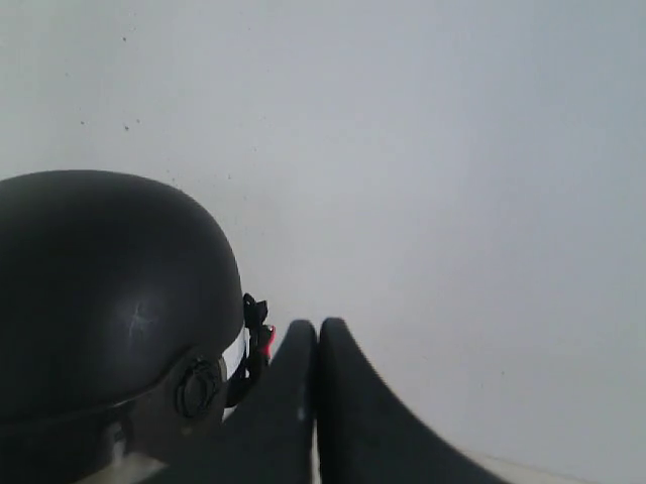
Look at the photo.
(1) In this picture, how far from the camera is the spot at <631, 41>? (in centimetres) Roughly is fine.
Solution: 52
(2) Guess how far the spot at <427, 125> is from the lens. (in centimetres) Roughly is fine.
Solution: 62
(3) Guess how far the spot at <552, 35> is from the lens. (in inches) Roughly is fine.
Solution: 21
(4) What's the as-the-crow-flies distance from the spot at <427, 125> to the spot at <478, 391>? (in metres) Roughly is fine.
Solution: 0.37
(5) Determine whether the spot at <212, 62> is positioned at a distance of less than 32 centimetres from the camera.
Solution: No
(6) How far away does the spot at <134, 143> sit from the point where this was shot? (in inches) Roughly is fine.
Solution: 31
